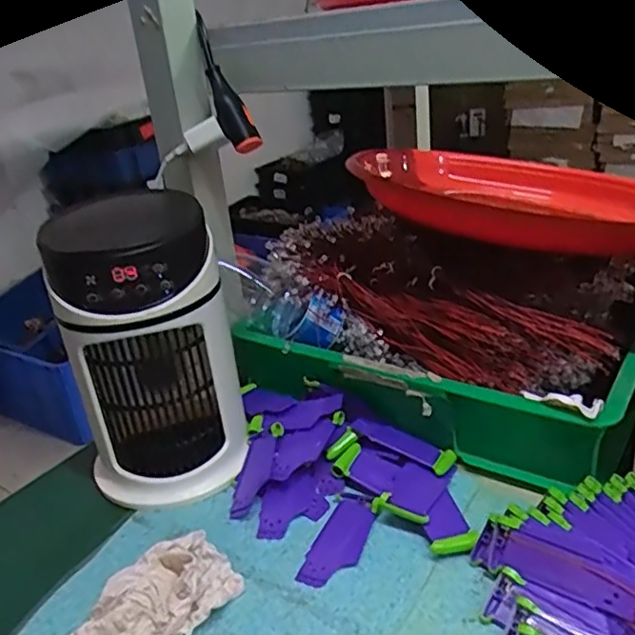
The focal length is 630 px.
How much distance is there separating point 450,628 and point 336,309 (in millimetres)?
311

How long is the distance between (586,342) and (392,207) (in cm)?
24.6

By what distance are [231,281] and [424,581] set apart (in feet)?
1.054

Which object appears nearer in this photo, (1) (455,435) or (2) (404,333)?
(1) (455,435)

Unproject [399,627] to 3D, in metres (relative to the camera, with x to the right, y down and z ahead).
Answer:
(0.052, 0.198, 0.402)

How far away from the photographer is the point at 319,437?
550 millimetres

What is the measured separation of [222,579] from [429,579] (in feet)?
0.470

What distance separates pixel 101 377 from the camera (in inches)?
19.19

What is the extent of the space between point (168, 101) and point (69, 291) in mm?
194

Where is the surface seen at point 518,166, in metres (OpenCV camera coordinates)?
(0.261, -0.197, 0.816)

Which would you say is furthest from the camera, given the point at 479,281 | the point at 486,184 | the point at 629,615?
the point at 486,184

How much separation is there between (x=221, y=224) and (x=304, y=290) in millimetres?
102

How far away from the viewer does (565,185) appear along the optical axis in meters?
0.795

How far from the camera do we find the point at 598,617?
37.8 centimetres

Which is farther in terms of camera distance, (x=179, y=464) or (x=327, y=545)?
(x=179, y=464)

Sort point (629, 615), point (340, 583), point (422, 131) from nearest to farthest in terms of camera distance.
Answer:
point (629, 615) < point (340, 583) < point (422, 131)

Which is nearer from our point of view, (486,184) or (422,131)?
(486,184)

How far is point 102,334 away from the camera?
465mm

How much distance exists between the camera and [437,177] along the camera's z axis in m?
0.796

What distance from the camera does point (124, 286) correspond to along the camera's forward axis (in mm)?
459

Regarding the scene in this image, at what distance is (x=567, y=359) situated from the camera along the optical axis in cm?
53.8

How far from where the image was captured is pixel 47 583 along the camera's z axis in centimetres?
45.9

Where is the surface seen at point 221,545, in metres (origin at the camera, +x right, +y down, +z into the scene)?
(-0.075, 0.177, 0.487)
